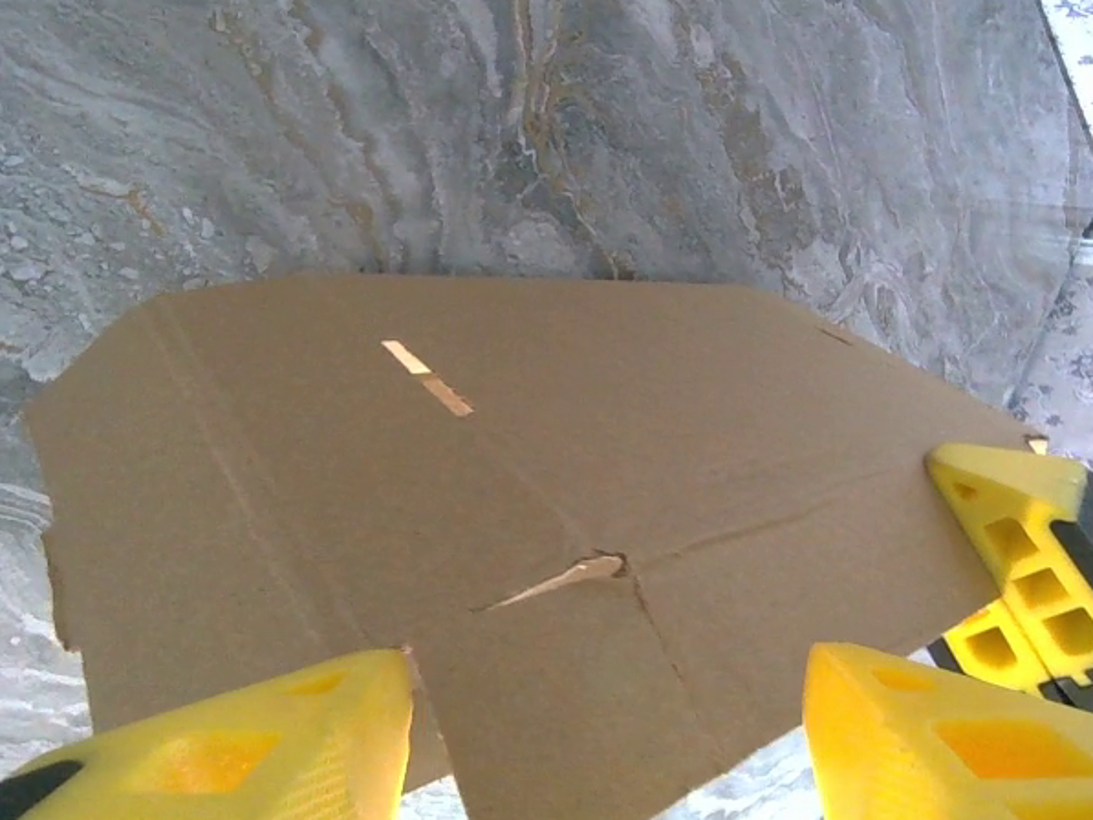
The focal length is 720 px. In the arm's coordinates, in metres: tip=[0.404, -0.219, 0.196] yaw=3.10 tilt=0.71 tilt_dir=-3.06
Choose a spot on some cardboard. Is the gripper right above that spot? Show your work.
Cardboard: pixel (608, 498)
Spot straight below the gripper: (480, 583)
Offset right in the picture ~ 0.036 m
Offset up in the picture ~ -0.001 m
Picture right, in the arm's axes = (cos(yaw), sin(yaw)) = (cos(3.10), sin(3.10)) = (-0.999, 0.042)
Picture up, in the arm's axes = (-sin(yaw), cos(yaw)) = (-0.042, -0.999)
Move = offset right * picture right + offset up * picture up = 0.036 * (-0.999, 0.042) + (-0.001) * (-0.042, -0.999) = (-0.036, 0.003) m
Goal = tip + move = (0.404, -0.219) + (-0.036, 0.003) = (0.368, -0.216) m
Length of the move = sqrt((-0.036)**2 + 0.003**2) = 0.036 m
Lined up (within 0.02 m)? 0.036 >= 0.02, so no
